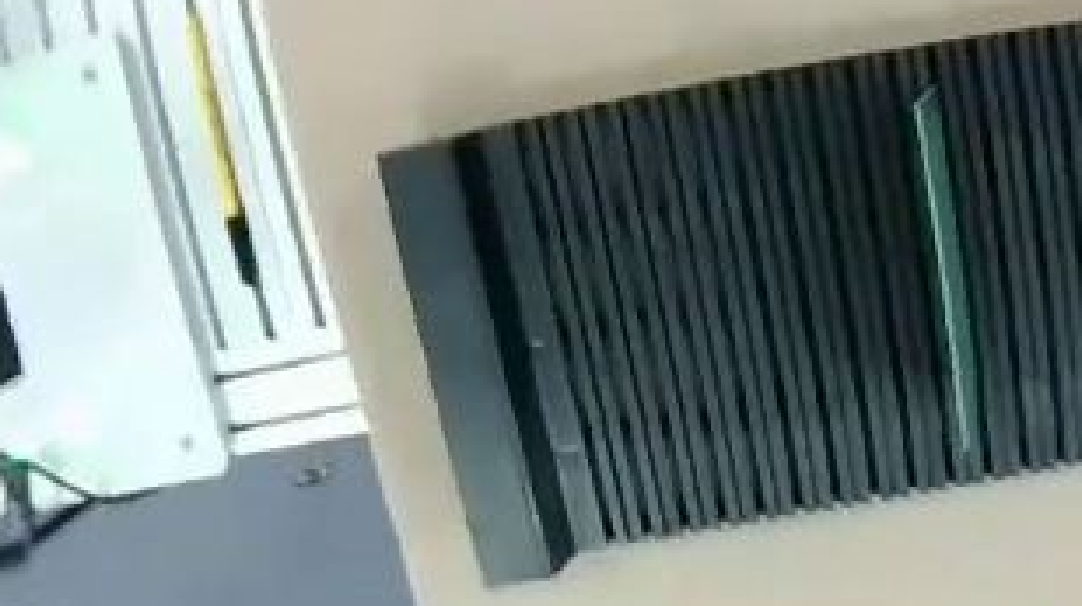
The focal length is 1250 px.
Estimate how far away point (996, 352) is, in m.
0.490
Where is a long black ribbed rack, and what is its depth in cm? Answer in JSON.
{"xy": [933, 267], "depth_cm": 48.1}
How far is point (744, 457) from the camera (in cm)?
50.3
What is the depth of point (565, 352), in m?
0.492
